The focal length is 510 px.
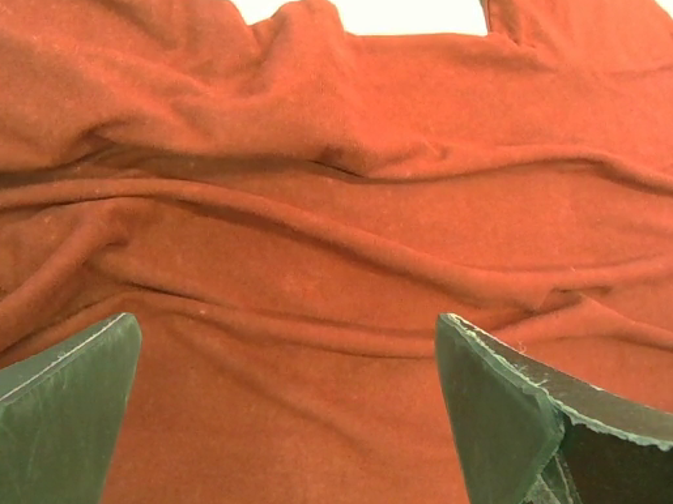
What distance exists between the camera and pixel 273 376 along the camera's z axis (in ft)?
0.788

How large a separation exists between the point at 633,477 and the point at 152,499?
200 mm

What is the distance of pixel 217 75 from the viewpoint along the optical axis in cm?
23.4

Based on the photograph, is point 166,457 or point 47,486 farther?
point 166,457

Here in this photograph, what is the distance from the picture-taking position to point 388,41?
1.016ft

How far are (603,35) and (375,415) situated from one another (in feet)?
1.132

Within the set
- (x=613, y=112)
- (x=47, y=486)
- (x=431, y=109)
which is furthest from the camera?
(x=613, y=112)

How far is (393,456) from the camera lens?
25.9 cm

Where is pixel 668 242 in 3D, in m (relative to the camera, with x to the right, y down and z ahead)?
(0.245, -0.007, 0.384)

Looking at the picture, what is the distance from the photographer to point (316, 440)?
0.244 m

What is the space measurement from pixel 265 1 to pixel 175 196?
0.434 ft

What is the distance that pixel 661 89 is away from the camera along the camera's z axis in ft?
1.378

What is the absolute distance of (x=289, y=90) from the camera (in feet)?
0.749

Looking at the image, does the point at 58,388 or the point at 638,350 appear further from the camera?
the point at 638,350

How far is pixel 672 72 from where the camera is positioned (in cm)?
43.1

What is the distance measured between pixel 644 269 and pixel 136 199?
0.338m

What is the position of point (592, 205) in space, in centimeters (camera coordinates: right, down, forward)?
(17.6, -3.2, 35.7)

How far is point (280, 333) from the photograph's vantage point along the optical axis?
0.243 metres

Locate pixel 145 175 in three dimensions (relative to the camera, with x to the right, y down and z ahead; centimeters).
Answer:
(-8.4, -3.4, 22.0)

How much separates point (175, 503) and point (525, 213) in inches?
10.10

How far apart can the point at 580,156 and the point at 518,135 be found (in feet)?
0.171

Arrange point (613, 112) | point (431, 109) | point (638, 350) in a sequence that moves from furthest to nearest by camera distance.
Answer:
1. point (613, 112)
2. point (638, 350)
3. point (431, 109)

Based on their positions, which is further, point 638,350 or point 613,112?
point 613,112
